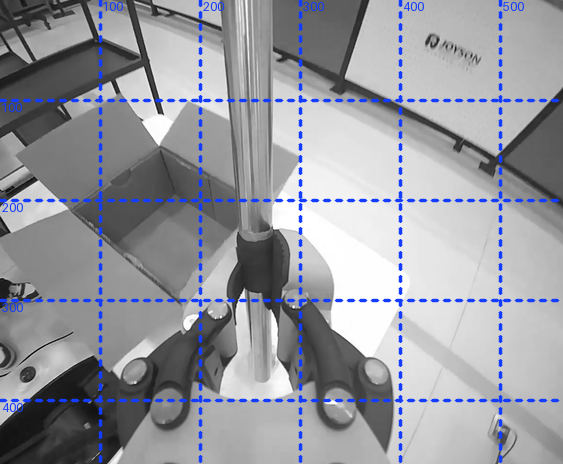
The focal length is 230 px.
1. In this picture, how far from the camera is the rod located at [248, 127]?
8.7 cm
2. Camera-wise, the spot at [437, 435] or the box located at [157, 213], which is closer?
The box located at [157, 213]
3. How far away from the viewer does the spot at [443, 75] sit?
181.8 cm
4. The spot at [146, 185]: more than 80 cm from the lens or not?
No
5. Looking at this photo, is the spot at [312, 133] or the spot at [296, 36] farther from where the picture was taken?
The spot at [296, 36]
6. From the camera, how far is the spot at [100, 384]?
68.5 cm
